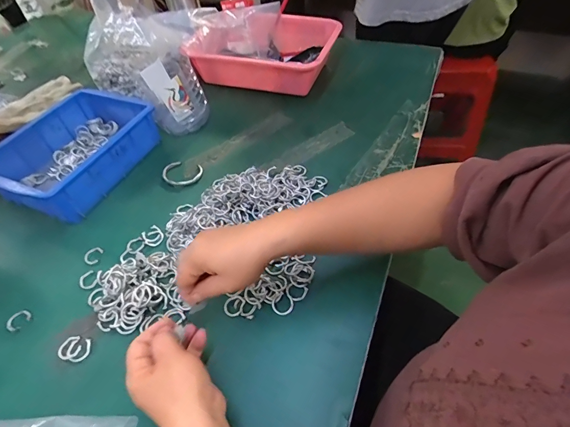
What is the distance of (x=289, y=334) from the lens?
14.73 inches

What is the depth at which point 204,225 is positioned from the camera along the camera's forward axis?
0.449 metres

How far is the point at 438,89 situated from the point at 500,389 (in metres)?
1.346

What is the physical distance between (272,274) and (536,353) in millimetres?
286

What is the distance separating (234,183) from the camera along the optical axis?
0.497 m

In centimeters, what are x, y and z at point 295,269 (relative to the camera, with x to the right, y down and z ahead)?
(1.4, 7.2, 42.5)

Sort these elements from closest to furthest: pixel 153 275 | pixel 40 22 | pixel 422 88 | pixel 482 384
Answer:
pixel 482 384 < pixel 153 275 < pixel 422 88 < pixel 40 22

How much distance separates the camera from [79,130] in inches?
24.90

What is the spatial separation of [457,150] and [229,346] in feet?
4.693

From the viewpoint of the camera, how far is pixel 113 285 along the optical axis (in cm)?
40.8

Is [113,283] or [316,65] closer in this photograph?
[113,283]

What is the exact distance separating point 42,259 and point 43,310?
9.6 centimetres

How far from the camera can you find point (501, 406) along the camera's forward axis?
20.3 centimetres

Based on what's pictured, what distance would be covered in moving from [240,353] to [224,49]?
672 millimetres

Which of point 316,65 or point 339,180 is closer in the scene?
point 339,180

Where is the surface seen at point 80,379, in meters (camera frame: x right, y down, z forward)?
(-0.221, 0.181, 0.362)

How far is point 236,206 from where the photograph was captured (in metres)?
0.495

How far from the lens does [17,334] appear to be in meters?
0.401

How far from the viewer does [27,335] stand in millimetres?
399

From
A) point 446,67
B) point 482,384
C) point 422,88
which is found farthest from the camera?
point 446,67

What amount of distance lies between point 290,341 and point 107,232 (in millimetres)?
323

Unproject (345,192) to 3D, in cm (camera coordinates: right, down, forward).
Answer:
(6.4, -2.2, 35.6)

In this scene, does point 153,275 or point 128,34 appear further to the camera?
point 128,34
